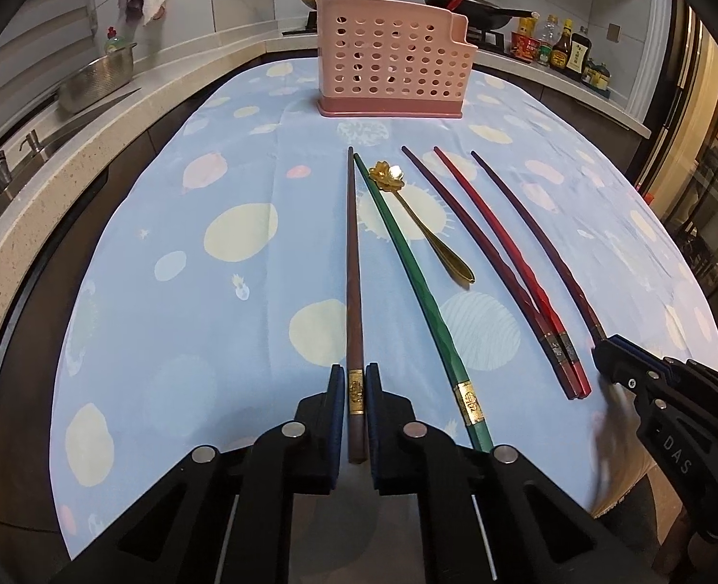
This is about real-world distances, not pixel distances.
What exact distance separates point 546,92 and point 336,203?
0.881 meters

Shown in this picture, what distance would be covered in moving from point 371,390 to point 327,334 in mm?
43

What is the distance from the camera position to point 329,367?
0.130m

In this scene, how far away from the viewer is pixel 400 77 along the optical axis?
26.3cm

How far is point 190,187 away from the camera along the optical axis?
0.683 ft

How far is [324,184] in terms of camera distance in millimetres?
208

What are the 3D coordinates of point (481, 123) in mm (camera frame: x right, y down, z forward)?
(160, -219, 313)

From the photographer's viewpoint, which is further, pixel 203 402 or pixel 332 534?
pixel 203 402

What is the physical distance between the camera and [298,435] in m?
0.074

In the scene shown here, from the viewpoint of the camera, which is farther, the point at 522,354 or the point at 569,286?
the point at 569,286

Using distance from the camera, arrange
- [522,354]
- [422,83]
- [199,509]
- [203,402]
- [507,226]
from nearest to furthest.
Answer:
[199,509] < [203,402] < [522,354] < [507,226] < [422,83]

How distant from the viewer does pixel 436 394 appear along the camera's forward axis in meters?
0.124

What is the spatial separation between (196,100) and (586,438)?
618 mm

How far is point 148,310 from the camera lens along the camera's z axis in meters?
0.141

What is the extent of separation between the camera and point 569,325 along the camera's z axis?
0.147 meters

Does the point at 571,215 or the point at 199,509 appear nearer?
the point at 199,509

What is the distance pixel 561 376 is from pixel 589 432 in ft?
0.126

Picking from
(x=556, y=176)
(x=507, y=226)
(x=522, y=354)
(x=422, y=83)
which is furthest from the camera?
(x=422, y=83)

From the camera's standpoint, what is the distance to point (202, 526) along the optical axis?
0.140 feet

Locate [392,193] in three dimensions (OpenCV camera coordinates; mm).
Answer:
(25, -72, 207)

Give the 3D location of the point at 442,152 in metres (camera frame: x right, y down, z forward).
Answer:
(0.080, -0.133, 0.251)

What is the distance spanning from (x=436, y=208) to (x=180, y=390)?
0.636 feet

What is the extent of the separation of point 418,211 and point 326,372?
0.417 ft
